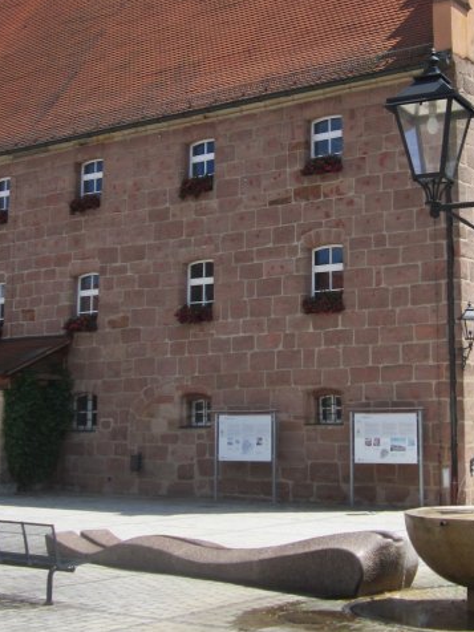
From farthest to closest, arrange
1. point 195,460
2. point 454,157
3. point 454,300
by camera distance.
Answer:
point 195,460 → point 454,300 → point 454,157

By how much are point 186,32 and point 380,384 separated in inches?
429

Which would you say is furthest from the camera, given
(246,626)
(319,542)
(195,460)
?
(195,460)

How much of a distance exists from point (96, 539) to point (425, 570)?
393cm

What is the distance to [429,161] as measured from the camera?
725 cm

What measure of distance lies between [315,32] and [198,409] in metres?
8.49

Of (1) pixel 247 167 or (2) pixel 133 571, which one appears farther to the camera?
(1) pixel 247 167

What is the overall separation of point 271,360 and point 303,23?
7.43 metres

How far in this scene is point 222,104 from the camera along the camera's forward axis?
24.7 m

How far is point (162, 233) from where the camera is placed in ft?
85.1

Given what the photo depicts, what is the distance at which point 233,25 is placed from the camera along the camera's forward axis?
2670 cm

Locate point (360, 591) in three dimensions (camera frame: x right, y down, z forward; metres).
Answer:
(1.22, 2.69, 11.47)

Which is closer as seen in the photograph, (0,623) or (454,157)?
(454,157)

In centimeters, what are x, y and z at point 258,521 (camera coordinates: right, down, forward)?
(37, 344, 1973)

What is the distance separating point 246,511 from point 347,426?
2.53m

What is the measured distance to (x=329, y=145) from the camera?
23267mm

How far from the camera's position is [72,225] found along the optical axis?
1101 inches

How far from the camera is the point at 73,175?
28.1 meters

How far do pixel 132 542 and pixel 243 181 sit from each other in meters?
12.2

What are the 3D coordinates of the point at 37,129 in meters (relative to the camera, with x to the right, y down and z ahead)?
(-4.96, -4.67, 28.97)

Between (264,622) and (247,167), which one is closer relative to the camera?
(264,622)

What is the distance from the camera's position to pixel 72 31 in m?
31.6

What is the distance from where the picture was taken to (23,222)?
29018mm
